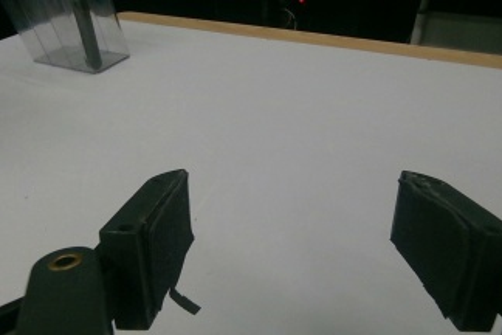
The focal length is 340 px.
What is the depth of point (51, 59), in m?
0.418
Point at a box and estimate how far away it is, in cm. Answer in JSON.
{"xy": [65, 30], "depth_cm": 36.9}
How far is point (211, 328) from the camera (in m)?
0.158
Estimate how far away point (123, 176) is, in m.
0.249
